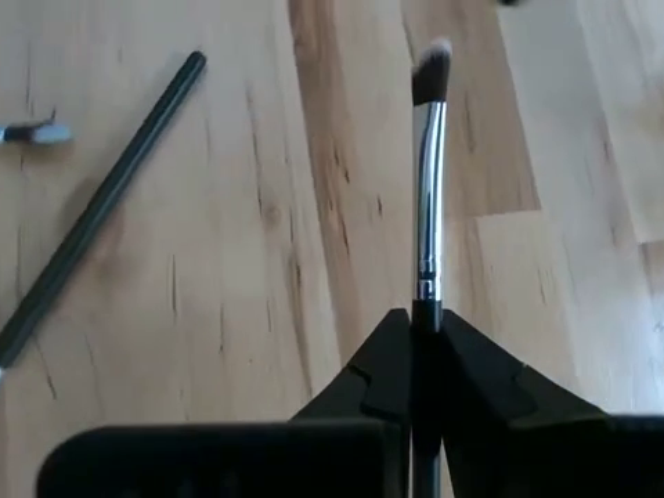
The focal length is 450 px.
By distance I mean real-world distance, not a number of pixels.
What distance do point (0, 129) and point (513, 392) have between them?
14.6 centimetres

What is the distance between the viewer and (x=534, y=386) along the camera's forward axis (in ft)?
0.214

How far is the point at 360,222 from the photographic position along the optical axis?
0.152 metres

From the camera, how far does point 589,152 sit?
178 millimetres

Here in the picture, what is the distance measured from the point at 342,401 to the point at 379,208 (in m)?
0.100

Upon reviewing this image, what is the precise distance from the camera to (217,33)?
15.5cm

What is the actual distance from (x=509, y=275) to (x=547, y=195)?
38mm

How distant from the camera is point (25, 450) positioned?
0.403ft

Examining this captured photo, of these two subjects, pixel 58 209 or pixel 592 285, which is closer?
pixel 58 209

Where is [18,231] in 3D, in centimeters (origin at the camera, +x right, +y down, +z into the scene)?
(-8.5, -0.5, 13.2)

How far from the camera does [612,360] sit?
162 millimetres

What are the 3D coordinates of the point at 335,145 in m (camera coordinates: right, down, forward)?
(0.002, -0.035, 0.155)

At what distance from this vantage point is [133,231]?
13.8 cm

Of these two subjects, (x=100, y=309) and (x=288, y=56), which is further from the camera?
(x=288, y=56)

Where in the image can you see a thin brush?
(426, 166)

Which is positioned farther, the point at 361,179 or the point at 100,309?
the point at 361,179

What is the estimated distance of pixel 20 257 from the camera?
131 mm

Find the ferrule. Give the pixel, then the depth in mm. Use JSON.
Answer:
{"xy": [423, 293], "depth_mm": 90}

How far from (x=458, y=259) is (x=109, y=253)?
0.110 metres
